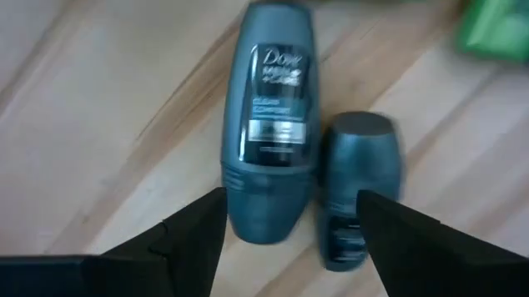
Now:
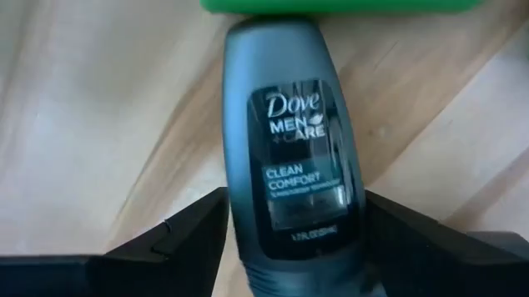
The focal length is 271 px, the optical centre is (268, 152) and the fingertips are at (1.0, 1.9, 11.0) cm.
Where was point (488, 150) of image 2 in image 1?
[425, 113]
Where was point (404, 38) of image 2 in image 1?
[377, 25]
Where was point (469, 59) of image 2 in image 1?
[416, 46]
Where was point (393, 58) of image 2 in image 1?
[369, 37]
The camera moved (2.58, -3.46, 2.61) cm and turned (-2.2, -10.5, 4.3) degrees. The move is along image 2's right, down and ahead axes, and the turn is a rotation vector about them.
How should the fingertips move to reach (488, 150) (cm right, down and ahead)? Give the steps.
In image 1: (425, 113)
Lens distortion: small
Without the rotation = (425, 113) rotated by (2.2, 10.5, -4.3) degrees = (497, 81)
Disparity in y = 81 − 150 = -69 px
Pixels from centre = 81 − 152 = -71 px
Depth = (focal length × move down − pixels from centre × move ahead) / disparity = (271 × (-3.46) − (-71) × 2.61) / (-69) = (-937.66 − (-185.31)) / (-69) = -752.35 / (-69) = 10.9 cm
Right of the camera ≈ 9.0 cm
Down from the camera ≈ -0.1 cm
From the fingertips = (right, down, depth) − fingertips = (9.0, -0.1, 10.9) − (1.0, 1.9, 11.0) = (8.0, -2.0, -0.1) cm
Between the fingers? no
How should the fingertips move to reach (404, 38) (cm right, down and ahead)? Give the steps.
In image 1: (377, 25)
Lens distortion: small
Without the rotation = (377, 25) rotated by (2.2, 10.5, -4.3) degrees = (431, -12)
Disparity in y = -12 − 38 = -50 px
Pixels from centre = -12 − 152 = -164 px
Depth = (focal length × move down − pixels from centre × move ahead) / disparity = (271 × (-3.46) − (-164) × 2.61) / (-50) = (-937.66 − (-428.04)) / (-50) = -509.62 / (-50) = 10.2 cm
Right of the camera = (x − centre x) × depth / focal length = (404 − 268) × 10.2 / 271 = 5.1 cm
Down from the camera = (y − centre y) × depth / focal length = (38 − 152) × 10.2 / 271 = -4.3 cm
From the fingertips = (right, down, depth) − fingertips = (5.1, -4.3, 10.2) − (1.0, 1.9, 11.0) = (4.1, -6.2, -0.8) cm
Between the fingers? no
